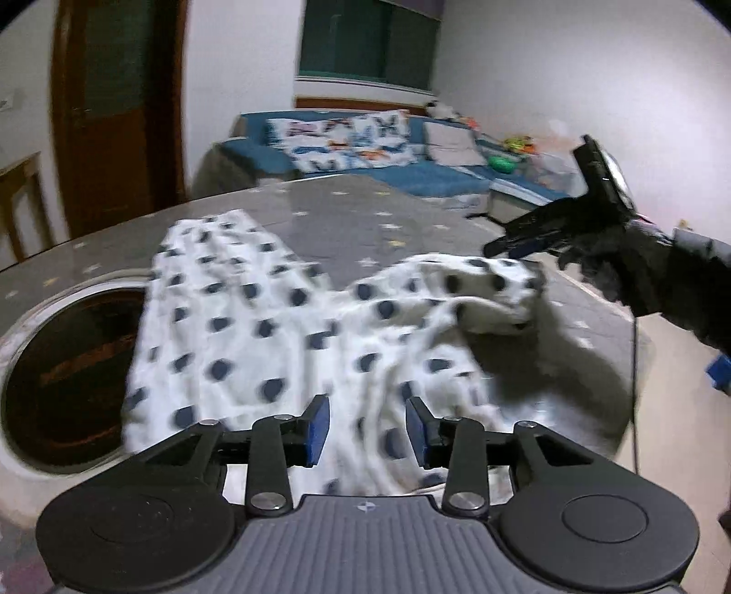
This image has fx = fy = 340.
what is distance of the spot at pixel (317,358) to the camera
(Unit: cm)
26.4 cm

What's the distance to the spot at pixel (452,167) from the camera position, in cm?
255.0 cm

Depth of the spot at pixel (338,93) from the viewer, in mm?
2527 mm

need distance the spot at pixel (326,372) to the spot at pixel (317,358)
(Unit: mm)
16 mm

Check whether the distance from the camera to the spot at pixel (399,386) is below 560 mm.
yep

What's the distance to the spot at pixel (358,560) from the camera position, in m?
0.048 m

